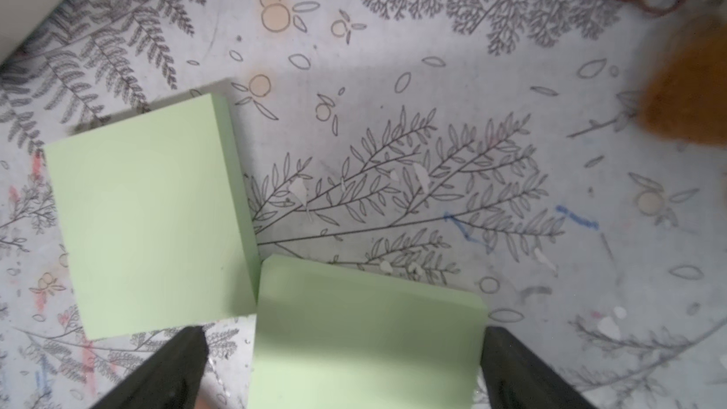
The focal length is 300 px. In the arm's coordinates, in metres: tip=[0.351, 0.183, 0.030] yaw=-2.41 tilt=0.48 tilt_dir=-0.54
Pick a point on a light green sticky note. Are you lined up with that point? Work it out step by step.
Light green sticky note: at (368, 344)
Where the gripper would land: (344, 343)
Offset right in the picture ~ 0.008 m
Offset up in the picture ~ 0.000 m
Picture right, in the arm's axes = (cos(yaw), sin(yaw)) = (cos(-2.41), sin(-2.41)) = (-0.744, -0.668)
Picture up, in the arm's axes = (-sin(yaw), cos(yaw)) = (0.668, -0.744)
Move = offset right * picture right + offset up * picture up = 0.008 * (-0.744, -0.668) + 0.000 * (0.668, -0.744) = (-0.006, -0.005) m
Target = tip + move = (0.351, 0.183) + (-0.006, -0.005) = (0.345, 0.178) m
Distance to move = sqrt((-0.006)**2 + (-0.005)**2) = 0.008 m
Lined up (within 0.02 m)? 0.008 < 0.02, so yes
